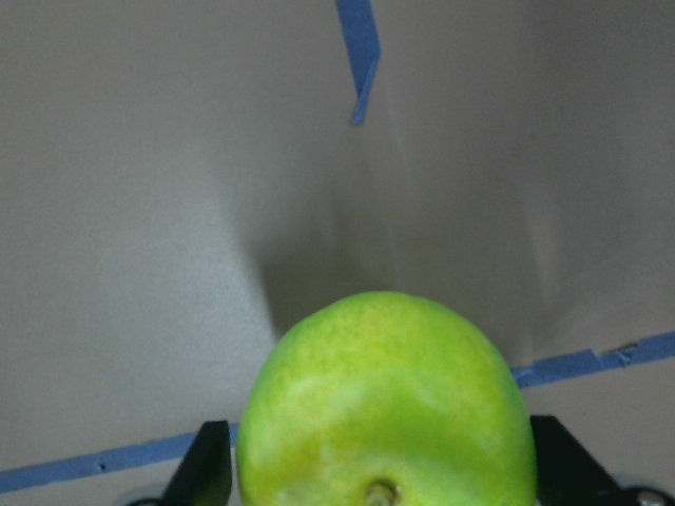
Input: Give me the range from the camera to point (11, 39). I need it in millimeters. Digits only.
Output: 150
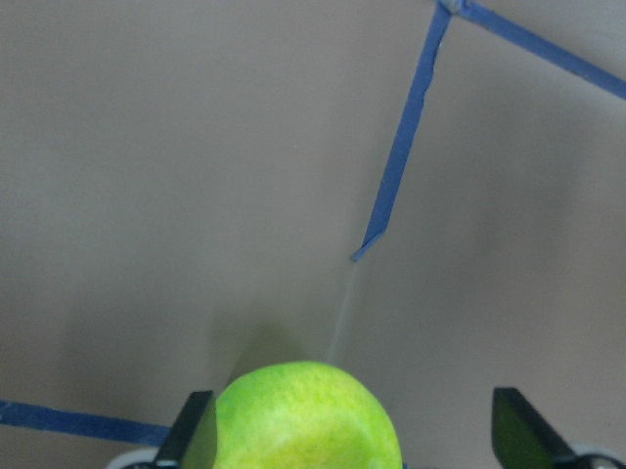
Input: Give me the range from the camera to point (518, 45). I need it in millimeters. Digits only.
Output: 237
